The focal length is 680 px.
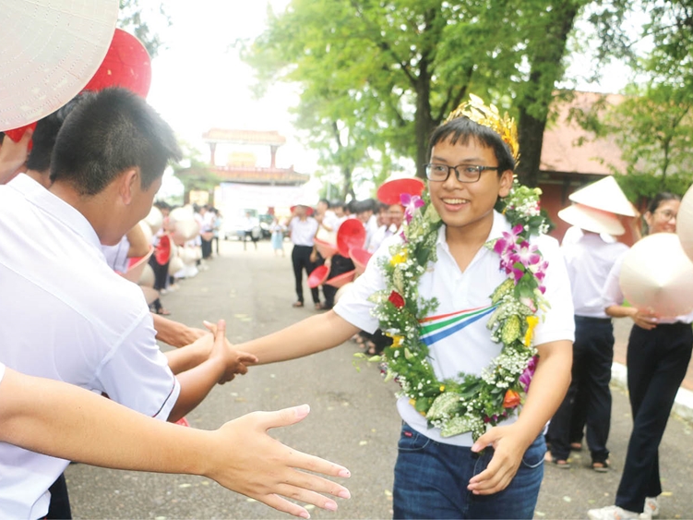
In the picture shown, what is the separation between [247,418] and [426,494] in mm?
1328

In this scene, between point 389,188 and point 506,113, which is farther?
point 389,188

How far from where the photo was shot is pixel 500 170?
2.64 metres

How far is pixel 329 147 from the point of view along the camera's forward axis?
28.1m

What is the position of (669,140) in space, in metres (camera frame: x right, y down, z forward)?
(9.31, -3.43, 19.79)

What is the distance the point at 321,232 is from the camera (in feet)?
36.9

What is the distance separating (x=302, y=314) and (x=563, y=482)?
7.67 meters

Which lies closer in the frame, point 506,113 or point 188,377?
point 188,377

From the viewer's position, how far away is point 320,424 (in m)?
5.96

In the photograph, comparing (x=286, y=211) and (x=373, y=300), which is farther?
(x=286, y=211)

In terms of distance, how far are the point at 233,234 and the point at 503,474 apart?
141 ft

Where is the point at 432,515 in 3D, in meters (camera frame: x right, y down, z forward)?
(0.32, 0.94, 2.50)

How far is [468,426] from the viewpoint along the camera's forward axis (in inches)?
98.2

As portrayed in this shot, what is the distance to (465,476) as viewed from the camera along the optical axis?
8.17 ft

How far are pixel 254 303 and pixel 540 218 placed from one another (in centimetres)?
1099

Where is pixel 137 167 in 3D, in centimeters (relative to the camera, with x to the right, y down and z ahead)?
(-62, -27, 199)

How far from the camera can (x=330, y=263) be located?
10997mm

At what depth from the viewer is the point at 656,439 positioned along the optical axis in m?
4.27

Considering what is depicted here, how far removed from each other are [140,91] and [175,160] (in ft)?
2.92

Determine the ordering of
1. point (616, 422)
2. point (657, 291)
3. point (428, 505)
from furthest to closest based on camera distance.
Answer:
point (616, 422) > point (657, 291) > point (428, 505)

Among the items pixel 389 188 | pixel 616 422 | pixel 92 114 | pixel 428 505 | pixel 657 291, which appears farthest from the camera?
pixel 389 188

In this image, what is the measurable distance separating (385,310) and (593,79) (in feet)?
36.5

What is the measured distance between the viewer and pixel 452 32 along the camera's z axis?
36.8 ft
